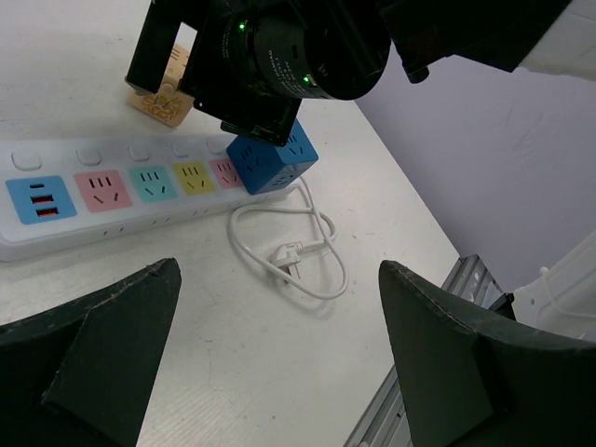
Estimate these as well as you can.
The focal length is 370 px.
Which object has less sideways clearance from the picture's right border, the blue cube plug at (x=267, y=168) or the white power strip at (x=121, y=186)? Return JSON.
Answer:
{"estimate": "the blue cube plug"}
Imagine wiping the image blank with a sideways stroke beginning at the left border. Does the white power strip at (x=121, y=186) vanish ahead of the centre point? Return JSON.
Answer:
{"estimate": "yes"}
